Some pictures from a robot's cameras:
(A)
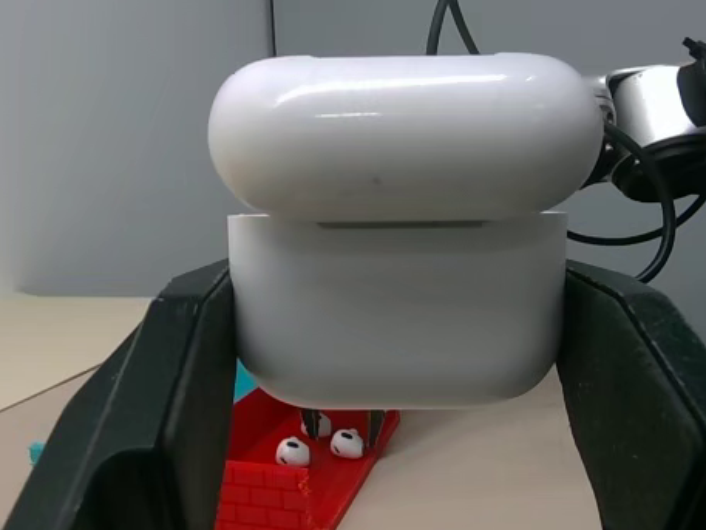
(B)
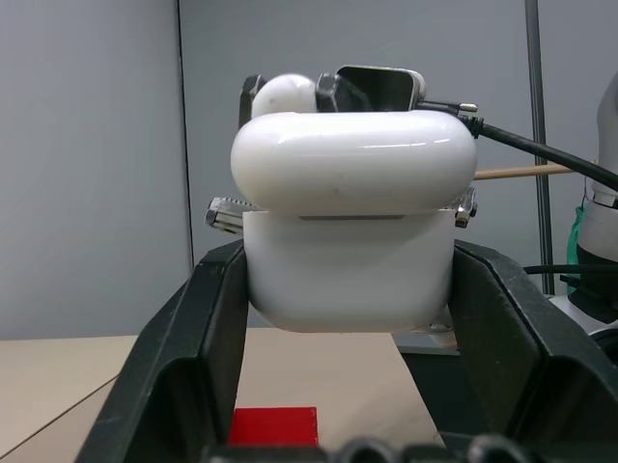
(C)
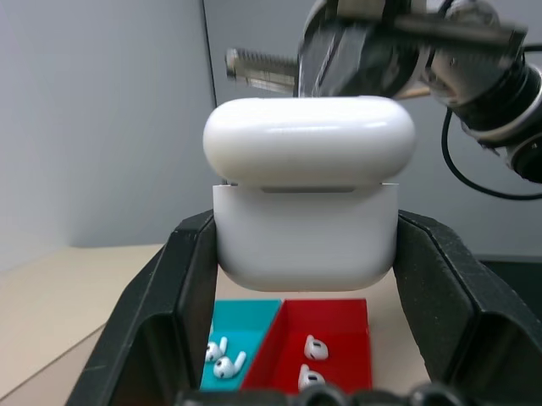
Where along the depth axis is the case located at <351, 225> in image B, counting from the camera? 8 centimetres.
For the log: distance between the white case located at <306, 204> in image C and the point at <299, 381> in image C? 19 centimetres.
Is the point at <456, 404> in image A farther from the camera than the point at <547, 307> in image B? Yep.
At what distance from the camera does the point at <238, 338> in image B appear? 8 centimetres.
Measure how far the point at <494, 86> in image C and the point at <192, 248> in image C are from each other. 26 centimetres.
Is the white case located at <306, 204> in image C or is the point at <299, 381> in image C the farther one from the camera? The point at <299, 381> in image C.
